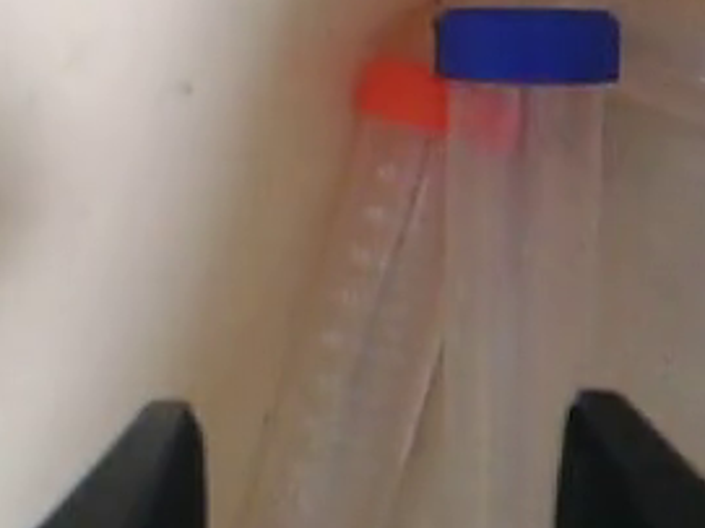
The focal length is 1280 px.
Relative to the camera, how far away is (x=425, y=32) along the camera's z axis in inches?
10.76

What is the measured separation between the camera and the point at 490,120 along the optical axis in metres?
0.270

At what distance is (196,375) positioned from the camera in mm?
275

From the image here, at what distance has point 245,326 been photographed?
282 millimetres

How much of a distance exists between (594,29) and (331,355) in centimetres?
9.0

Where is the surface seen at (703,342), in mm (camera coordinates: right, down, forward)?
(68, 15, 251)

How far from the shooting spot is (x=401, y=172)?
27.7 cm

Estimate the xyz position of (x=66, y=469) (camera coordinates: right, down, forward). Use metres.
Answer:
(-0.053, 0.038, 0.247)

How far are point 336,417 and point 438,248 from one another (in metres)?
0.042

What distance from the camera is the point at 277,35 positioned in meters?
0.254

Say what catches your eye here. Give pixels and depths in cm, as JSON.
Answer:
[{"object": "blue-capped tube", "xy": [518, 232], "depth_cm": 26.7}, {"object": "orange-capped tube", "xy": [383, 206], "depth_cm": 27.7}]

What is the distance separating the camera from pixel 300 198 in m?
0.280

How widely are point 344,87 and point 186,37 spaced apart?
5.4 cm

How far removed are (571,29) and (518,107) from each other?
32 millimetres

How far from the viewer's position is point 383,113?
0.874ft

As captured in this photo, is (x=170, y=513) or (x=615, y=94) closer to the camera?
(x=170, y=513)

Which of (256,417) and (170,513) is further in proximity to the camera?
(256,417)

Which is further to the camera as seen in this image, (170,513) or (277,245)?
(277,245)
